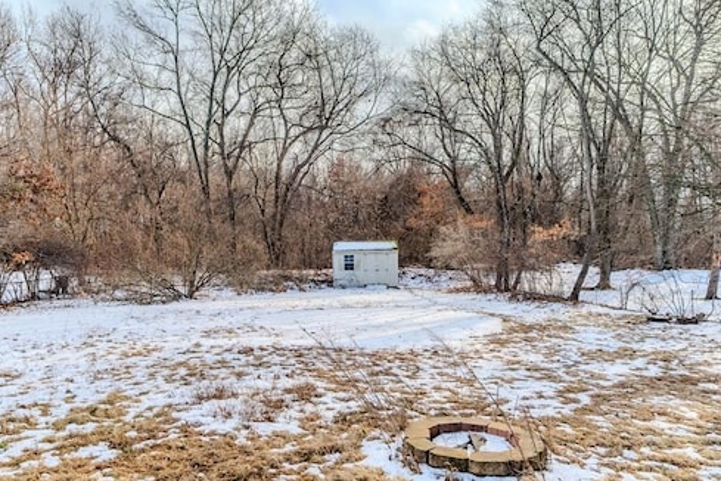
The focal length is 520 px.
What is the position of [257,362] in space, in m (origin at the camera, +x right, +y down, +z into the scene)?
(-1.30, 1.53, 6.42)

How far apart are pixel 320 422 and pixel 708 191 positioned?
4.75 meters

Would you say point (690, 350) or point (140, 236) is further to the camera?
point (140, 236)

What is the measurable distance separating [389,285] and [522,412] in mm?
15166

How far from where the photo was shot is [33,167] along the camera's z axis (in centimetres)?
1601

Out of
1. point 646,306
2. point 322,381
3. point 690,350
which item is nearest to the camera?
point 322,381

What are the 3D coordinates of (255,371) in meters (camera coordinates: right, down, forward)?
(-1.22, 1.52, 5.93)

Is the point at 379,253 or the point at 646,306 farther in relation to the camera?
the point at 379,253

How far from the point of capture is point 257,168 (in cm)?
2700

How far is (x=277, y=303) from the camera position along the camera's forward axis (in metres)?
13.8

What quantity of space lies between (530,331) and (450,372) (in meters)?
3.58

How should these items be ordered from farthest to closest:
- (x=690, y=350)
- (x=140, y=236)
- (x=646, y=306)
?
(x=140, y=236) > (x=646, y=306) > (x=690, y=350)

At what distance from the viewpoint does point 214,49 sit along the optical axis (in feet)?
73.8

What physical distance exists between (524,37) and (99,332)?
15.1 m

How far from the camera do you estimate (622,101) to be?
14470 millimetres

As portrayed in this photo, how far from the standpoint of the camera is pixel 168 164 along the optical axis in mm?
23361

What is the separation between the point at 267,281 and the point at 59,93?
507 inches

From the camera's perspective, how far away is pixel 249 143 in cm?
2357

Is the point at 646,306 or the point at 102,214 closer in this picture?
the point at 646,306

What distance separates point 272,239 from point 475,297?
12273mm

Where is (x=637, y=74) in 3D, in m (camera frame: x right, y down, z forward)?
(8.36, -5.00, 16.01)

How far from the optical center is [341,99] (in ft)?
81.6

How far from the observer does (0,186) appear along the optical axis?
13983 mm
